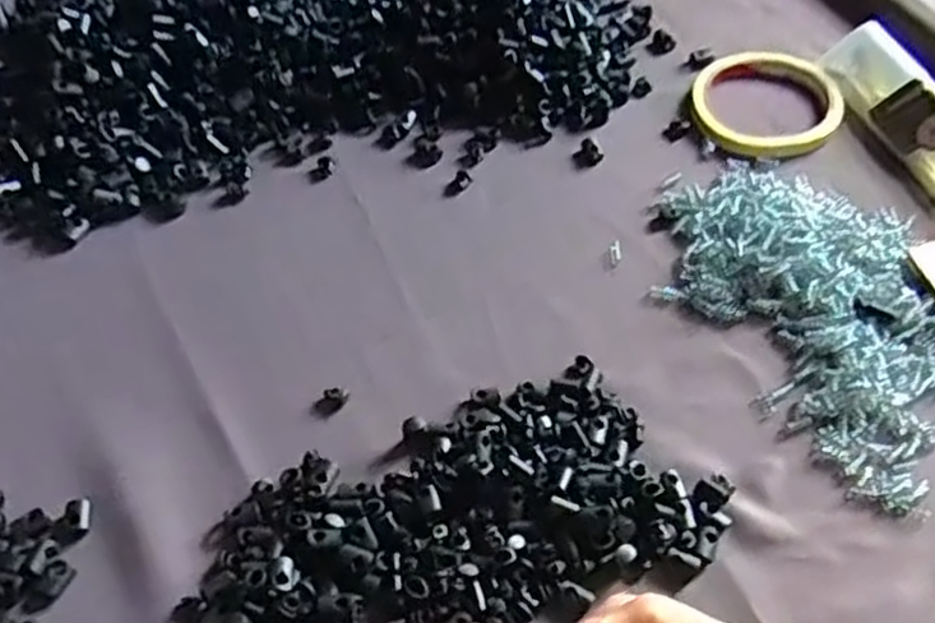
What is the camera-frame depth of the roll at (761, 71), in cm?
54.5
